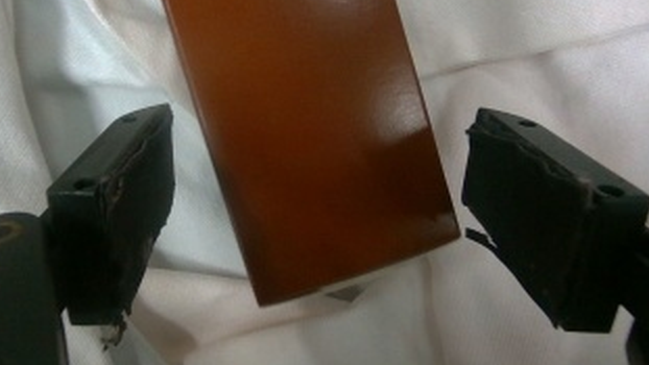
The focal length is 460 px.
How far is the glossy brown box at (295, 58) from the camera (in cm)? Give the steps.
True size ≈ 4.8 cm
Opposite edges: (190, 89), (400, 28)
Size in the image = √((400 - 190)² + (89 - 28)²) = 219 px
Distance = focal length × true size / size in the image = 460 × 4.8 / 219 = 10.1 cm
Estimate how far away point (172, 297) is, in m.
0.155
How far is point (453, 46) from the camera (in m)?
0.152
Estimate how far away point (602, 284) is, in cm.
6.8
